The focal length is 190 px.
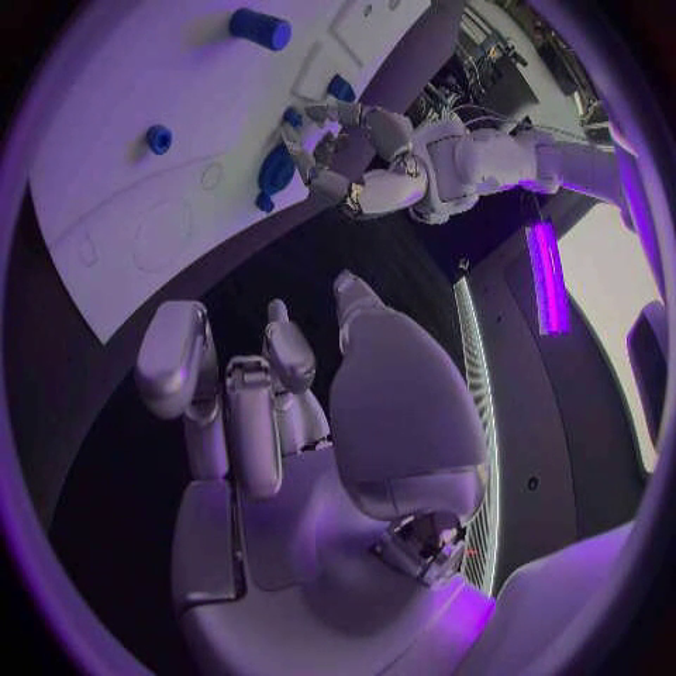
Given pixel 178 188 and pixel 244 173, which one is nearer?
pixel 178 188

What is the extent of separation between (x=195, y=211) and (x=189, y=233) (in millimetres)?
20

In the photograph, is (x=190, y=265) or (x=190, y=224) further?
(x=190, y=265)

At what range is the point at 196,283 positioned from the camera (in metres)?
0.23

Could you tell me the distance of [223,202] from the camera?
0.17m

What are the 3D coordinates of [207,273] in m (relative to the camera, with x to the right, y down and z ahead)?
(-0.190, -0.078, 0.247)

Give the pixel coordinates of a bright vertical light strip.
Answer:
[544,276]

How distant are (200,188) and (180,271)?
9.3 centimetres

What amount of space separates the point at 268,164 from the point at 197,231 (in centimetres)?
10.1

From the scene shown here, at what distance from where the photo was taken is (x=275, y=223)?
0.35 m

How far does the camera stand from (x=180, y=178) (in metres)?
0.10

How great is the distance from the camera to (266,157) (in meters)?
0.17

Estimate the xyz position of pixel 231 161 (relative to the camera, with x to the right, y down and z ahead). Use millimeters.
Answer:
(-97, -136, 137)

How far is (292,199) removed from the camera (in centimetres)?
31.5

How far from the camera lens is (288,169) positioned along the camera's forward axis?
20.3 centimetres

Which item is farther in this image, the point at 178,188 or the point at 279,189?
the point at 279,189

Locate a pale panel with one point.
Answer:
[609,302]

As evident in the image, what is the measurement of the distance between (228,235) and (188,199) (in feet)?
0.32

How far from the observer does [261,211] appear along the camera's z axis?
0.821ft
